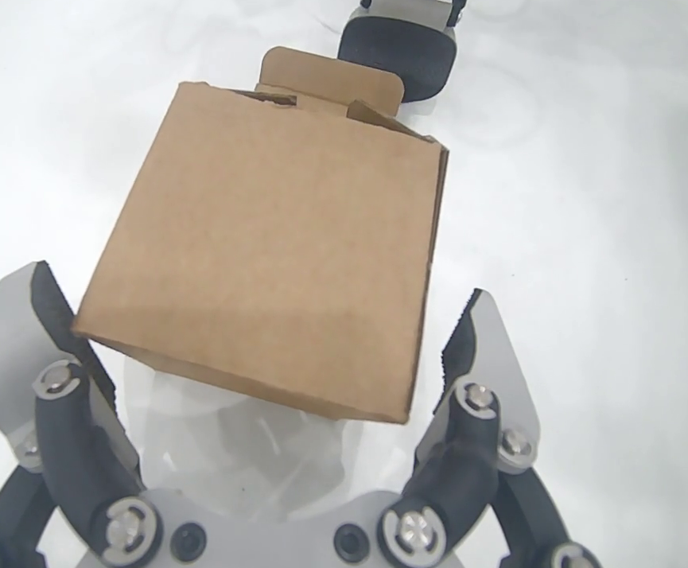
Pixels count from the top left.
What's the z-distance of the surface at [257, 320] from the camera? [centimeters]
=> Maybe 8.6 centimeters.
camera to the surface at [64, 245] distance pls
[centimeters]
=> Looks like 15.8 centimeters.
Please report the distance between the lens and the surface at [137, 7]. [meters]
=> About 0.214 meters.
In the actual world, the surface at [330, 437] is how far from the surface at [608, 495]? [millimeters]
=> About 122 millimeters, straight-line.
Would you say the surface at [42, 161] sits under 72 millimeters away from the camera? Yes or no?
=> no
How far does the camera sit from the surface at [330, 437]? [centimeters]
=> It's 15.7 centimeters away.
